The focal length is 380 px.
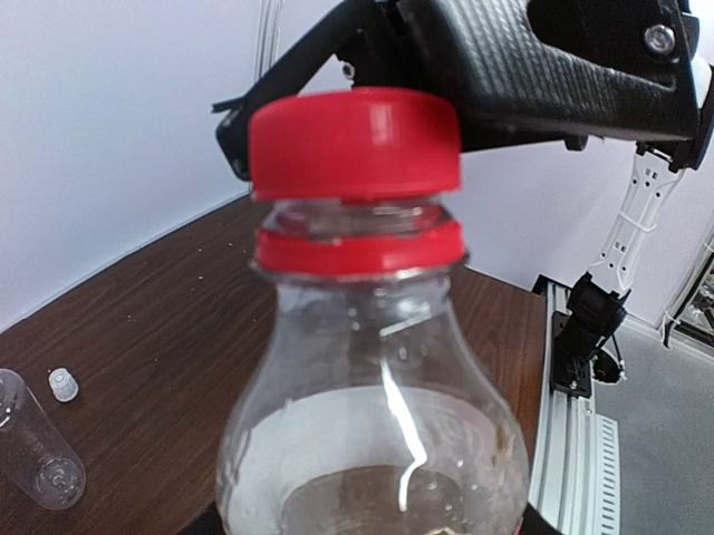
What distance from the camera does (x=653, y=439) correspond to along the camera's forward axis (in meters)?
0.403

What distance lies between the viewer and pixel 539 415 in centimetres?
43.4

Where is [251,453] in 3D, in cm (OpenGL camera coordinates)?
(-2.1, -3.2, -6.2)

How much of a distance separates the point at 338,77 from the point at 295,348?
0.779 m

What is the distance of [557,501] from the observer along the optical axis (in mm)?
328

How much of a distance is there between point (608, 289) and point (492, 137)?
1.422 feet

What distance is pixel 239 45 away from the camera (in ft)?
2.158

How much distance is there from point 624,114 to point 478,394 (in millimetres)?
56

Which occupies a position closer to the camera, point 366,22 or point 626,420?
point 366,22

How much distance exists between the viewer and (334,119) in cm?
5.2

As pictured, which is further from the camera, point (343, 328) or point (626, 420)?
point (626, 420)

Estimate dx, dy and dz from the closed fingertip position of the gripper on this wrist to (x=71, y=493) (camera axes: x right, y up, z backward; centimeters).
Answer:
(-28.0, -14.9, -14.5)

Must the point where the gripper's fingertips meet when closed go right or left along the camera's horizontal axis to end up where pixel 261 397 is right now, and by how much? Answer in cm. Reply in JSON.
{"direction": "left", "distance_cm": 2.1}

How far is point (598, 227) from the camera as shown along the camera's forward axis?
2.069ft

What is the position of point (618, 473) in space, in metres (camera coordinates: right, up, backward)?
(0.320, -0.246, -0.358)

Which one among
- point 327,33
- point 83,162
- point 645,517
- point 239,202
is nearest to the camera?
point 327,33

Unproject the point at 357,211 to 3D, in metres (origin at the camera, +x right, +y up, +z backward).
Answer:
(-0.001, 0.010, -0.056)

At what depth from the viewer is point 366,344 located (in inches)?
2.43

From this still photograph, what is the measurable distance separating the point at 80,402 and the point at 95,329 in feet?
0.421

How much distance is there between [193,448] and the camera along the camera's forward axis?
330 millimetres

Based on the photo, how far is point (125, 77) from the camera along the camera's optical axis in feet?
1.518

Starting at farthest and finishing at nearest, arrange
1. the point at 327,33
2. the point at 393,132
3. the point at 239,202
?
the point at 239,202, the point at 327,33, the point at 393,132

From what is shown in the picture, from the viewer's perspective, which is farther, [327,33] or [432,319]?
[327,33]

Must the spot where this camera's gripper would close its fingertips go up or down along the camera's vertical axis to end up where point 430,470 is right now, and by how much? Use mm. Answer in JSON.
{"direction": "up", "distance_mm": 21}

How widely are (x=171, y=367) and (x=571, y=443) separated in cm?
51.0

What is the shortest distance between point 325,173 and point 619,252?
48.7 cm

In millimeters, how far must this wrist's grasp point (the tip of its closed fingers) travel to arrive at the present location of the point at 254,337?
416
